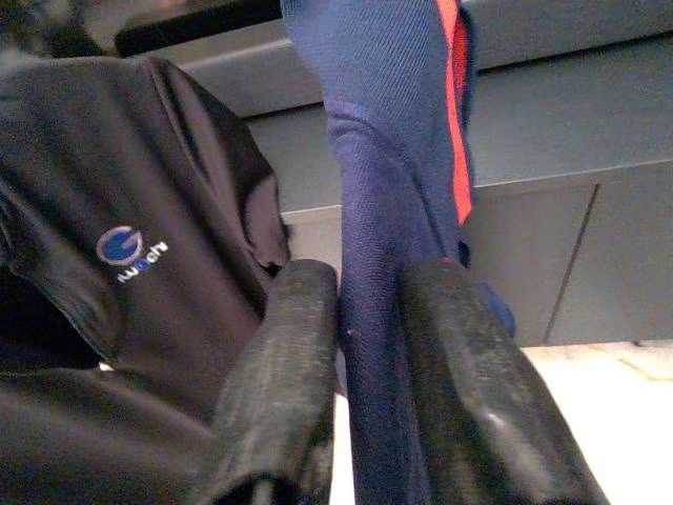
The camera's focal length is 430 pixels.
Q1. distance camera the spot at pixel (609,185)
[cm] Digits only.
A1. 34.9

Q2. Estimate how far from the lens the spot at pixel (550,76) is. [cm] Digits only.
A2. 41.8

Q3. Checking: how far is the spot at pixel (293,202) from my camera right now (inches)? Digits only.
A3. 15.8

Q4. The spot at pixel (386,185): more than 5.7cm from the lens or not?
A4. Yes.

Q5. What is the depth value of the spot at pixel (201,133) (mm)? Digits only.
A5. 332

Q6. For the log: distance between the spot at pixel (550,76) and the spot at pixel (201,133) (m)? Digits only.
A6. 0.336

